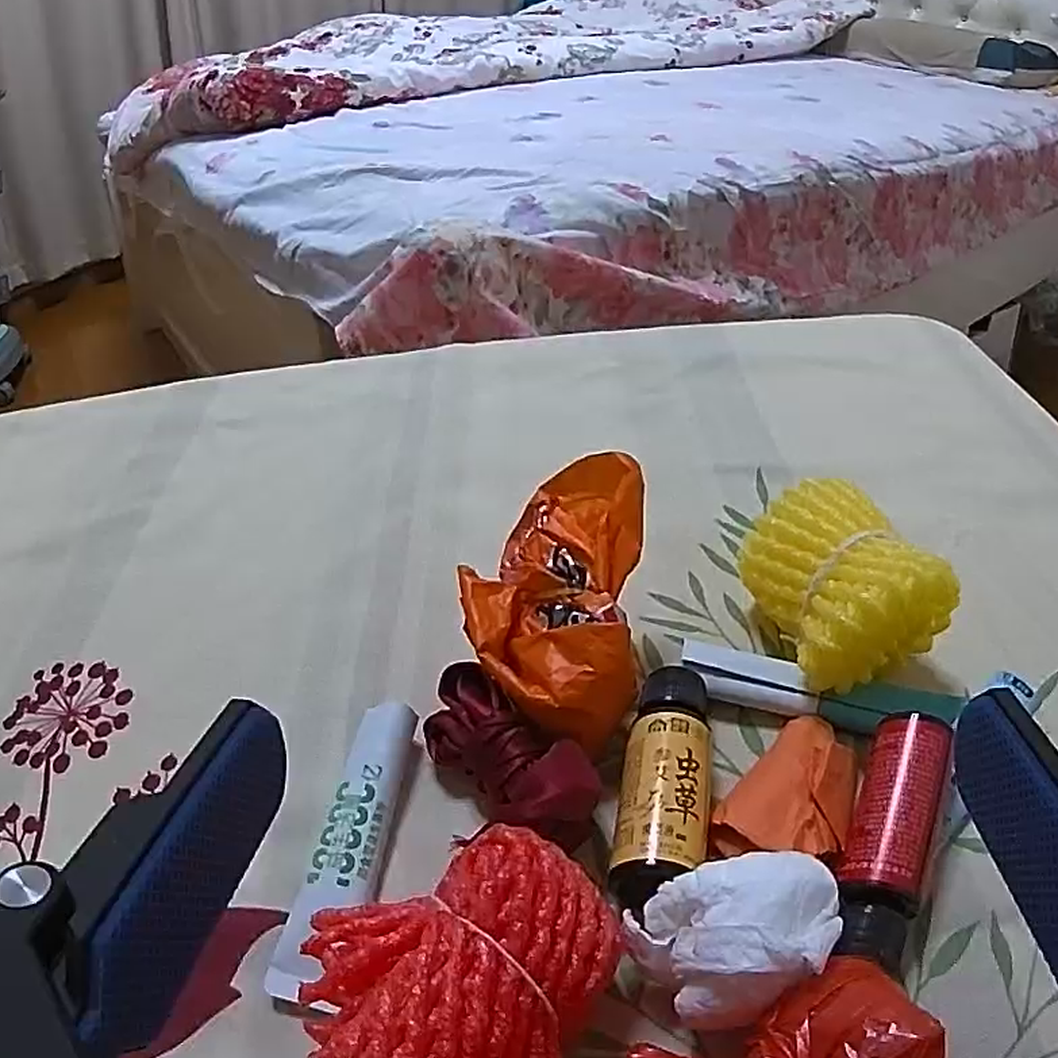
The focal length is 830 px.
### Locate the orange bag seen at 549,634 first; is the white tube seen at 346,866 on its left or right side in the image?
left

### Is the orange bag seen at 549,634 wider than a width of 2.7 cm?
yes

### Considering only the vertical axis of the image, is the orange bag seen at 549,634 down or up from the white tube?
up

